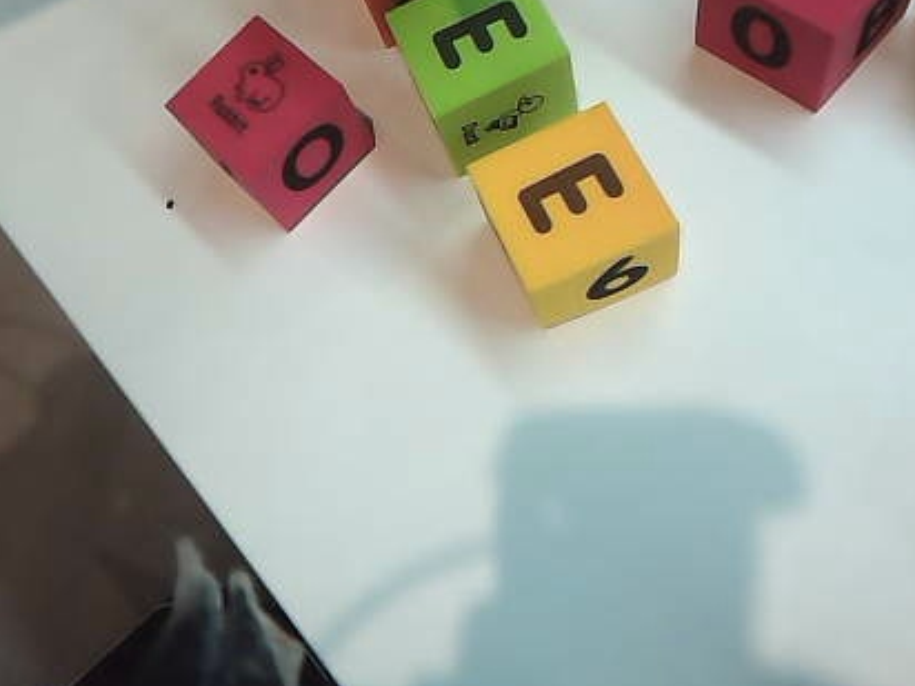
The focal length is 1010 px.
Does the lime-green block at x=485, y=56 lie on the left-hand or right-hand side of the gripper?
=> right
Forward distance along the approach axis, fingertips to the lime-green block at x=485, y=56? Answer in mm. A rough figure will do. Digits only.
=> 267
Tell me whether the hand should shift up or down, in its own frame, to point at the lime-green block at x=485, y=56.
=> down
